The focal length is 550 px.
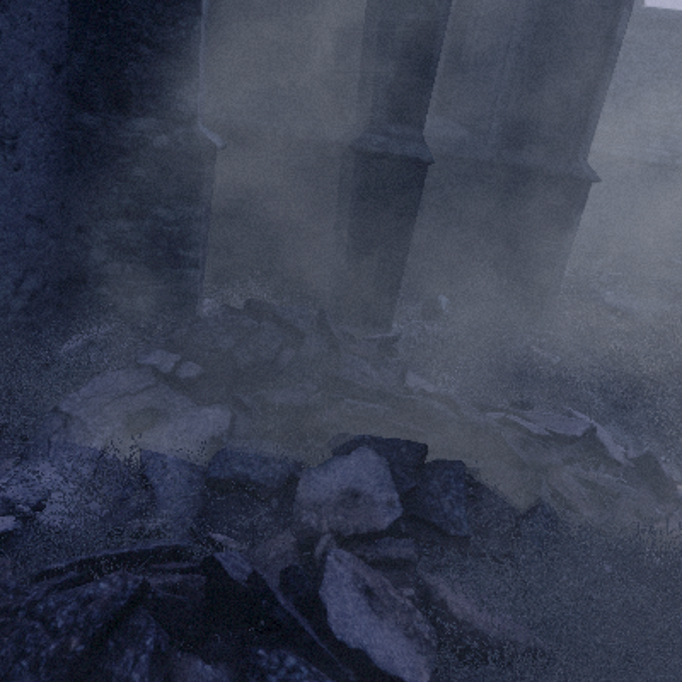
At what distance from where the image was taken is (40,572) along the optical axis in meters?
2.39

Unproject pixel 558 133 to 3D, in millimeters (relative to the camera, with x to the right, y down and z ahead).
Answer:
(2892, -2799, 7229)

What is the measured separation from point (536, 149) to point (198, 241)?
5004 mm

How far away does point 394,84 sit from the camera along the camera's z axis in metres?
5.05

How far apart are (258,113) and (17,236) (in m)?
3.45

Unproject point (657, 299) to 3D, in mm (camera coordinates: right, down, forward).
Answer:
(6394, -943, 11678)

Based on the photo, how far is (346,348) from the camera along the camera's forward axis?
530 centimetres

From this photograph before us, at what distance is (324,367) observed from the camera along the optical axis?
467 cm

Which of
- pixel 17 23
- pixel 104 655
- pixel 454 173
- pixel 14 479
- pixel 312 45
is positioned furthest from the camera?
pixel 454 173

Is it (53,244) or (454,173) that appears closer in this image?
(53,244)

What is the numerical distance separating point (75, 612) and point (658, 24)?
92.2 ft

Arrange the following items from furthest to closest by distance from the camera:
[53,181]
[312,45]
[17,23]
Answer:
[312,45] → [53,181] → [17,23]

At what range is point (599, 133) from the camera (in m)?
19.1

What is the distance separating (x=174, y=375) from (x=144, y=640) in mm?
2320

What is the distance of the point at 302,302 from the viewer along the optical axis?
672 centimetres

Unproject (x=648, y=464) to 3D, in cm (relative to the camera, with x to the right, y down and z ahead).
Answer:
(246, 95, 482)

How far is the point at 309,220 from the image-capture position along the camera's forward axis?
6411 mm

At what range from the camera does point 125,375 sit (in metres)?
3.94

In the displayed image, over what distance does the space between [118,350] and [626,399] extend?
5305 millimetres

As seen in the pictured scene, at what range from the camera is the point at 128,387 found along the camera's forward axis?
12.6 ft

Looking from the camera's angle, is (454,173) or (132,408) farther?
(454,173)

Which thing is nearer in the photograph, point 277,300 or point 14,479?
point 14,479

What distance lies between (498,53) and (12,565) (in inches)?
296
